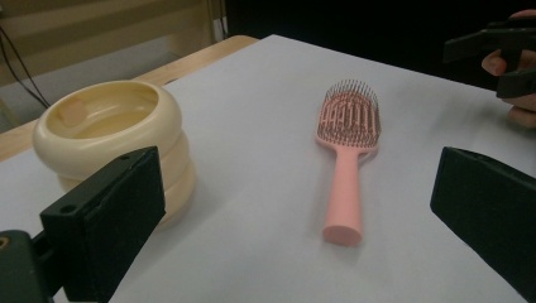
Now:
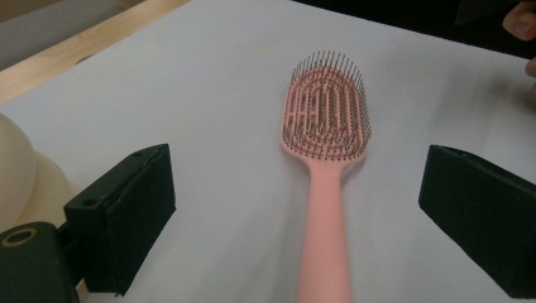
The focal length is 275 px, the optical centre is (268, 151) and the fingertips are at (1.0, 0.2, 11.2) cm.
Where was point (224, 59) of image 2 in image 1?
[273, 86]
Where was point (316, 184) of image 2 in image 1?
[339, 161]
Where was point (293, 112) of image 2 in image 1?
[325, 120]
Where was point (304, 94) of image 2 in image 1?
[333, 108]
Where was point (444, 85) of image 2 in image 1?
[442, 109]
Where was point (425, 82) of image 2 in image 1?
[427, 106]
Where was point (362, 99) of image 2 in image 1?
[376, 112]
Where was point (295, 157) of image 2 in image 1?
[325, 145]
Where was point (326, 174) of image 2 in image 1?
[348, 155]
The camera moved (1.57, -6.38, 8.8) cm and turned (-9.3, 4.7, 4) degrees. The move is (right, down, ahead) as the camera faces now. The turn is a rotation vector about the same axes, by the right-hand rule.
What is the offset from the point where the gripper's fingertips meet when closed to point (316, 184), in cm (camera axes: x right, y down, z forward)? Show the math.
In image 1: (339, 161)
Lens distortion: small
With the camera's turn undone = (339, 161) rotated by (9.3, -4.7, -4) degrees = (315, 112)
Parallax in y = 112 - 184 = -72 px
Pixels from centre = 112 - 151 = -39 px
Depth = (focal length * move down - pixels from centre * move ahead) / parallax = (275 * (-6.38) - (-39) * 8.8) / (-72) = (-1754.5 - (-343.2)) / (-72) = -1411.3 / (-72) = 19.6 cm
Right of the camera = (x - centre x) * depth / focal length = (316 - 268) * 19.6 / 275 = 3.4 cm
Down from the camera = (y - centre y) * depth / focal length = (184 - 151) * 19.6 / 275 = 2.4 cm
Offset = (right, down, depth) - fingertips = (3.4, 2.4, 19.6) - (1.0, 0.2, 11.2) = (2.4, 2.2, 8.4) cm
Would closing now pinch that exact spot? no
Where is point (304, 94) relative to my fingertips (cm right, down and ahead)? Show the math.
In image 1: (333, 108)
Lens distortion: small
With the camera's turn undone = (333, 108) rotated by (9.3, -4.7, -4) degrees = (307, 58)
Parallax in y = 58 - 94 = -36 px
Pixels from centre = 58 - 151 = -93 px
Depth = (focal length * move down - pixels from centre * move ahead) / parallax = (275 * (-6.38) - (-93) * 8.8) / (-36) = (-1754.5 - (-818.4)) / (-36) = -936.1 / (-36) = 26.0 cm
Right of the camera = (x - centre x) * depth / focal length = (304 - 268) * 26.0 / 275 = 3.4 cm
Down from the camera = (y - centre y) * depth / focal length = (94 - 151) * 26.0 / 275 = -5.4 cm
Offset = (right, down, depth) - fingertips = (3.4, -5.4, 26.0) - (1.0, 0.2, 11.2) = (2.4, -5.6, 14.8) cm
Would closing now pinch that exact spot? no
